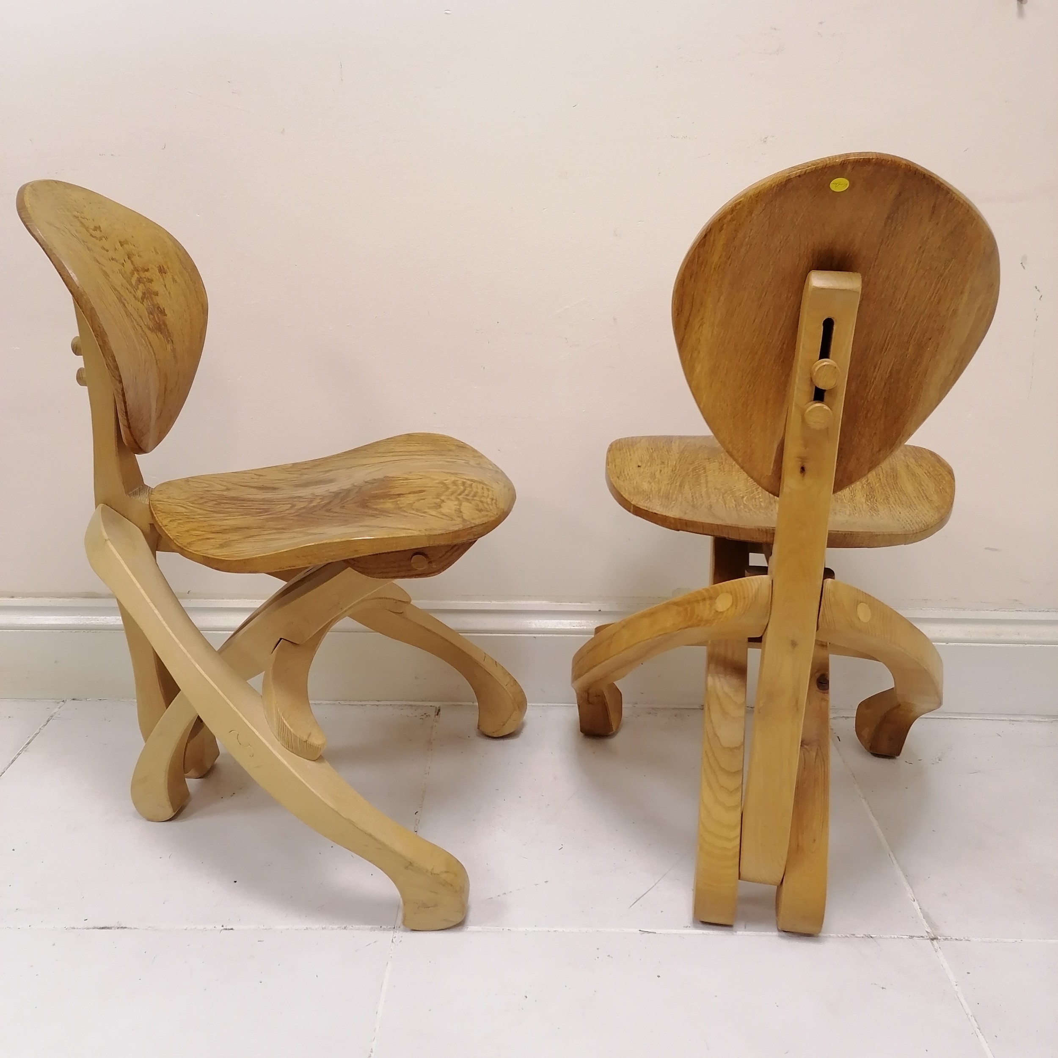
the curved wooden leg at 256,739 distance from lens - 1.6 meters
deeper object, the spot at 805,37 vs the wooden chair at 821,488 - The spot at 805,37
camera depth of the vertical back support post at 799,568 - 1.4 meters
